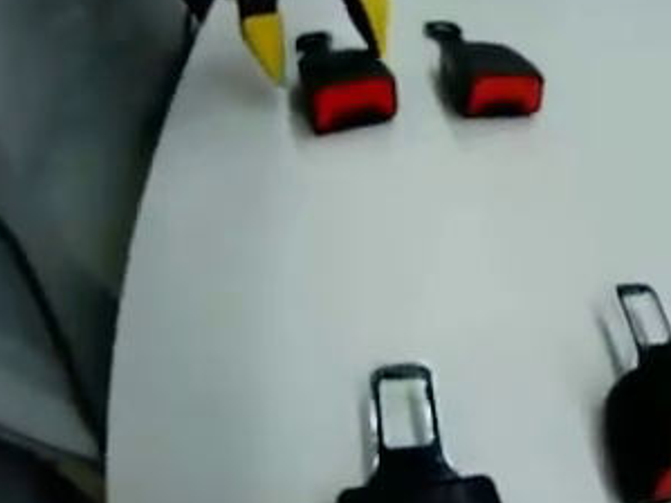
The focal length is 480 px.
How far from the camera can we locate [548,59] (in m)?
0.326

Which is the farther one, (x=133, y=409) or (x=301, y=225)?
(x=301, y=225)

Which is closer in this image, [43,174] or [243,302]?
[243,302]

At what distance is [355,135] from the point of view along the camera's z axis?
0.864ft

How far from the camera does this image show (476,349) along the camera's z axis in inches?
6.59

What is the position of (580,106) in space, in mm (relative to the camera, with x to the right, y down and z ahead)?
(157, -104, 278)

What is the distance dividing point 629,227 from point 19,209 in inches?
11.61

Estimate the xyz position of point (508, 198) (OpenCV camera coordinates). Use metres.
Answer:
(0.083, -0.028, 0.220)

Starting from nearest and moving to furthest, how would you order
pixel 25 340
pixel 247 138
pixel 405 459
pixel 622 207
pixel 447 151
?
pixel 405 459
pixel 25 340
pixel 622 207
pixel 447 151
pixel 247 138

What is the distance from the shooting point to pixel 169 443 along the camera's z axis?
0.156 meters

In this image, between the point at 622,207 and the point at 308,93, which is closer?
the point at 622,207

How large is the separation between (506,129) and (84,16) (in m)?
0.297

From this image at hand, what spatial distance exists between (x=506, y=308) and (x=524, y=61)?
0.168 m

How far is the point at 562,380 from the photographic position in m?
0.155

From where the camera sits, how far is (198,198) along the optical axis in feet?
0.793

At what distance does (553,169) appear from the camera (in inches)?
9.21

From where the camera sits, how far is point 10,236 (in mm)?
177

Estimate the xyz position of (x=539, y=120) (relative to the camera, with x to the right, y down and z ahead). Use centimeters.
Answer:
(12.1, -8.5, 26.6)

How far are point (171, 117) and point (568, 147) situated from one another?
253mm

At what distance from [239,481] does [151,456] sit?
3.7 centimetres

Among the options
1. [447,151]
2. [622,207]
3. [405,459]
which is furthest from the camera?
[447,151]

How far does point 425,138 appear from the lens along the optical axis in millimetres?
257

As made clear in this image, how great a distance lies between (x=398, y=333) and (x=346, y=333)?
2.0 cm
